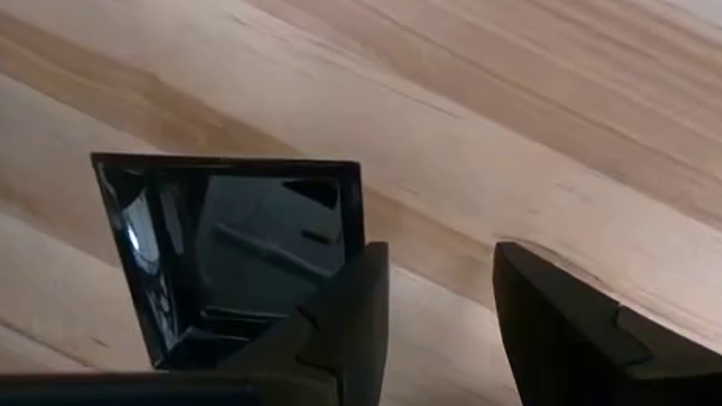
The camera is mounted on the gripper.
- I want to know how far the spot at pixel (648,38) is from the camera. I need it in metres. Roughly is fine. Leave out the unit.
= 0.09
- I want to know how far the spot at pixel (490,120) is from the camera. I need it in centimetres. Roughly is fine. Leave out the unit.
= 11
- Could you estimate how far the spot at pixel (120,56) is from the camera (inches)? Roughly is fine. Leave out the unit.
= 5
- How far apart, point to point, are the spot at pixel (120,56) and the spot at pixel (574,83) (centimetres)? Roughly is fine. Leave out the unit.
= 11
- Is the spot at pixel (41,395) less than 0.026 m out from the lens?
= No
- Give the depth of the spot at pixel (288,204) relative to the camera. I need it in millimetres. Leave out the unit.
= 128
